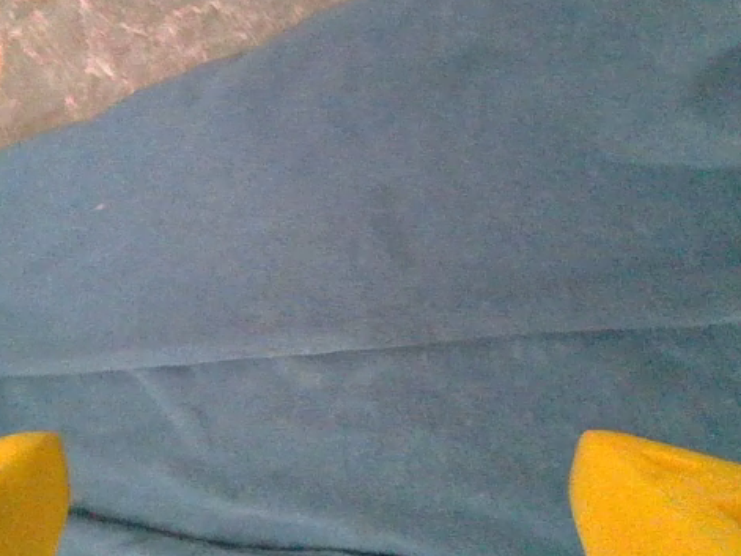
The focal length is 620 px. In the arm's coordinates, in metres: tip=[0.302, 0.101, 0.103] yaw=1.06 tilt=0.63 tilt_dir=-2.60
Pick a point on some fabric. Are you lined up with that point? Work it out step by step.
Fabric: pixel (321, 298)
Going straight down, the gripper lands at: (492, 315)
Gap right in the image ~ -0.054 m
Gap up in the image ~ -0.003 m
Image right, in the arm's axes = (cos(yaw), sin(yaw)) = (cos(1.06), sin(1.06)) = (0.489, 0.872)
Image up, in the arm's axes = (-sin(yaw), cos(yaw)) = (-0.872, 0.489)
Move = gap right * image right + gap up * image up = -0.054 * (0.489, 0.872) + (-0.003) * (-0.872, 0.489) = (-0.024, -0.049) m
Target = tip + move = (0.302, 0.101) + (-0.024, -0.049) = (0.278, 0.052) m
Length of the move = sqrt((-0.024)**2 + (-0.049)**2) = 0.055 m
Lined up (within 0.02 m)? 0.055 >= 0.02, so no
